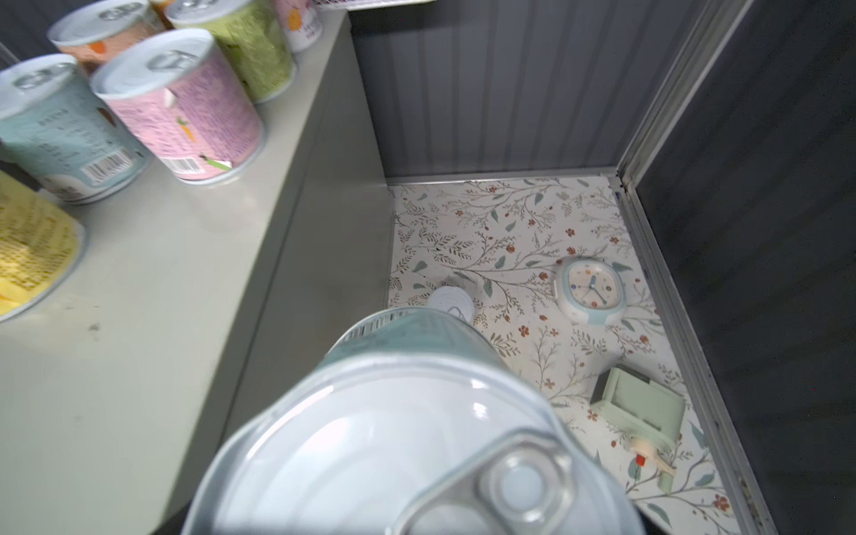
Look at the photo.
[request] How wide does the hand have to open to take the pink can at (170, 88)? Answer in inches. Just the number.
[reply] 2.8
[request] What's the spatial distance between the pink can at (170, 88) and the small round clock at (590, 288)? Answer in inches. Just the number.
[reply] 21.2
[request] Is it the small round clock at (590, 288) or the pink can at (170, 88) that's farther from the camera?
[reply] small round clock
